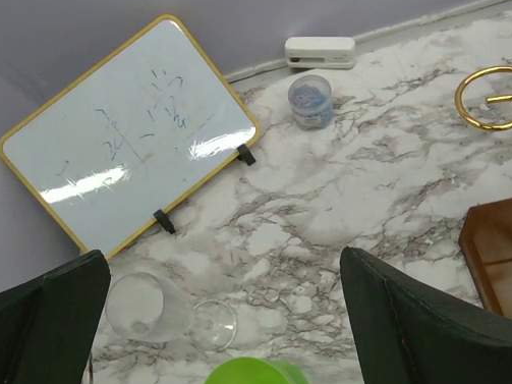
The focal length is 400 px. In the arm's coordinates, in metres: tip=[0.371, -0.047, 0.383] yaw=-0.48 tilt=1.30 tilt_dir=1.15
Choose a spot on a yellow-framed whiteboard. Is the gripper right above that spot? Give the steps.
Yellow-framed whiteboard: pixel (152, 122)
Going straight down, the gripper lands at: (305, 344)
Error right in the picture ~ -0.179 m
Error up in the picture ~ 0.283 m
Picture right, in the arm's axes = (cos(yaw), sin(yaw)) = (cos(-0.48), sin(-0.48)) = (0.887, -0.462)
Picture up, in the arm's axes = (-sin(yaw), cos(yaw)) = (0.462, 0.887)
Move = error right * picture right + error up * picture up = -0.179 * (0.887, -0.462) + 0.283 * (0.462, 0.887) = (-0.028, 0.334) m
Target = tip + move = (0.371, -0.047) + (-0.028, 0.334) = (0.343, 0.287) m
Distance to move = sqrt((-0.028)**2 + 0.334**2) = 0.335 m
Lined up (within 0.02 m)? 0.335 >= 0.02, so no
